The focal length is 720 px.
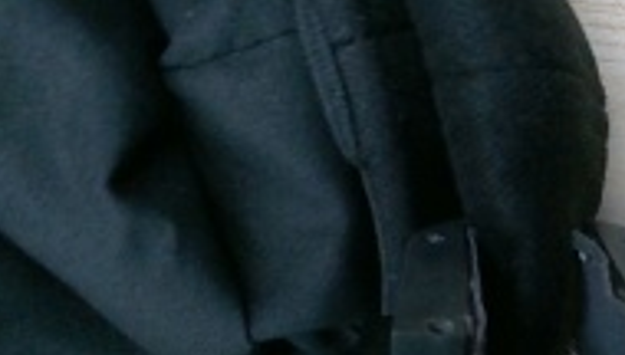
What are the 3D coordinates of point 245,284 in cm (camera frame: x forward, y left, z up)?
(11.5, 1.0, -1.7)

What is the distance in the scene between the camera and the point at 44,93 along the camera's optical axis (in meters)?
0.114

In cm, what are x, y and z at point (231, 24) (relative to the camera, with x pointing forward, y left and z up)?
(11.1, 1.1, 2.2)

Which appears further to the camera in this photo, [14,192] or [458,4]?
[14,192]

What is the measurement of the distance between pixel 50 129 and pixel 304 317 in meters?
0.046

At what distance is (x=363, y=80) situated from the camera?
0.326 ft

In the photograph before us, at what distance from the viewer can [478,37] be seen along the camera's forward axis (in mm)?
82

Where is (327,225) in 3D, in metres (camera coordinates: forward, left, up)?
(0.111, -0.003, -0.007)

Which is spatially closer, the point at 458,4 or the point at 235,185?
the point at 458,4

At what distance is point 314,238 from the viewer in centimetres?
11.2

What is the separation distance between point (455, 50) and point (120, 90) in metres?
0.054

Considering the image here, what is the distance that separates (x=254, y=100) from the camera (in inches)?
4.41

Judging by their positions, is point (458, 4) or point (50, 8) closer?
point (458, 4)

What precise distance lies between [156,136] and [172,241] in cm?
1.6

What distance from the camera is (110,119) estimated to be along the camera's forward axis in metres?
0.113

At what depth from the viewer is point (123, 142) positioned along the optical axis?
4.43 inches

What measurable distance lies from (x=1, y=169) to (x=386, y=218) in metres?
0.059

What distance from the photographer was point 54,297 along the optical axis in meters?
0.146

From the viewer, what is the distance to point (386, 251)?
100 mm
